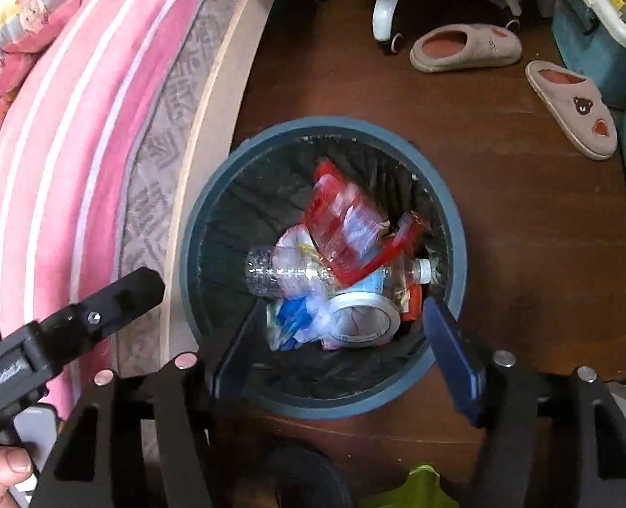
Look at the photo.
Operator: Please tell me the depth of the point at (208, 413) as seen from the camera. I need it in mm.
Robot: 66 millimetres
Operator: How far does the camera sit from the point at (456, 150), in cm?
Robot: 49.4 centimetres
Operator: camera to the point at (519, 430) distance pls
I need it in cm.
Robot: 4.6 centimetres
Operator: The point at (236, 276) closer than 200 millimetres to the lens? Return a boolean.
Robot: false
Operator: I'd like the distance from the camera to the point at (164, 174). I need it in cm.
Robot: 36.7 centimetres
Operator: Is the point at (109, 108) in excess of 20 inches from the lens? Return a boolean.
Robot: false
